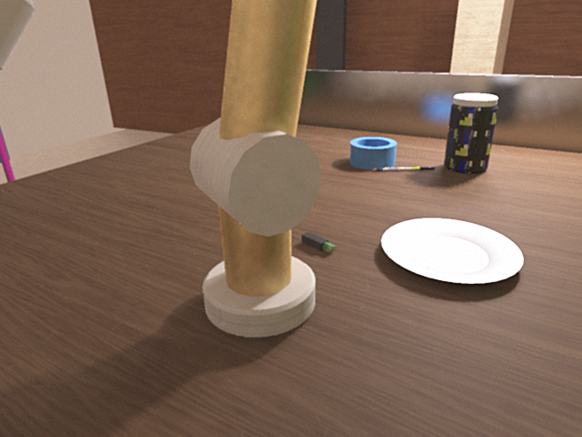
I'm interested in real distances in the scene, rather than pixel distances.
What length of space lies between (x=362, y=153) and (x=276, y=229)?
57.5 centimetres

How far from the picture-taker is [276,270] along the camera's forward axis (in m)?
0.436

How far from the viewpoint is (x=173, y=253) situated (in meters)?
0.603

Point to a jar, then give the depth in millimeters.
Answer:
(470, 133), 850 millimeters

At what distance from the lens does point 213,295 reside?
44.5 cm

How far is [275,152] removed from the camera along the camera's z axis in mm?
368

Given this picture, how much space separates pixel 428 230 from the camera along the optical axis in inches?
24.86

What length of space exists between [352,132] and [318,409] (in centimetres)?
100.9

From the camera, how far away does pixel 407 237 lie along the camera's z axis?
61.3 centimetres

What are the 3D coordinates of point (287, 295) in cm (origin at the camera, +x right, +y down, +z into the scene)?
(-0.4, 8.1, 44.2)

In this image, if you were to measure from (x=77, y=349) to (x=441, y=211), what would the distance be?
573 millimetres

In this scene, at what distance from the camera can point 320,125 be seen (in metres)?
1.359

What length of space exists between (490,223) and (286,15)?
48.9 cm

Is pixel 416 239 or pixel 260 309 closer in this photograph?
pixel 260 309

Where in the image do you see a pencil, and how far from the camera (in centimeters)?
[403,169], 91.3 centimeters

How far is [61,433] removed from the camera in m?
0.336

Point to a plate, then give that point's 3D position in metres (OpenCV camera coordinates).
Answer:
(452, 250), at (0.223, 0.045, 0.584)

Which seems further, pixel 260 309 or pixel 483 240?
pixel 483 240

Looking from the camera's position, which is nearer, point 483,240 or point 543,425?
point 543,425

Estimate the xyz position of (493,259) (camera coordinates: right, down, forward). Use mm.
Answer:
(266, 54, 555)
